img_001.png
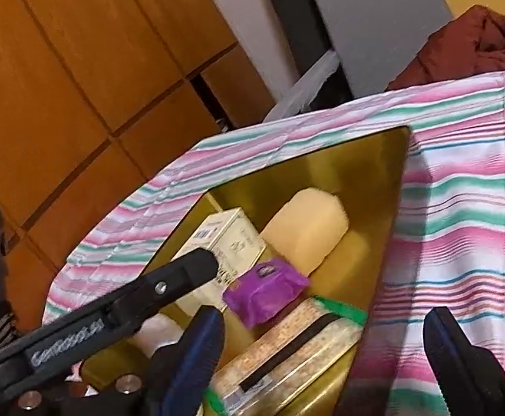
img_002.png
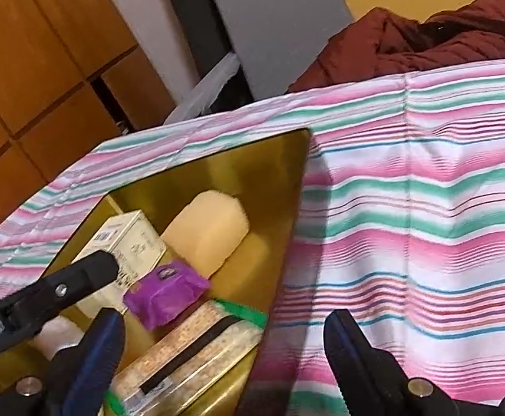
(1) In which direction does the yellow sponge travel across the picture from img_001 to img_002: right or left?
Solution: left
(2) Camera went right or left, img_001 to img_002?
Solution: right
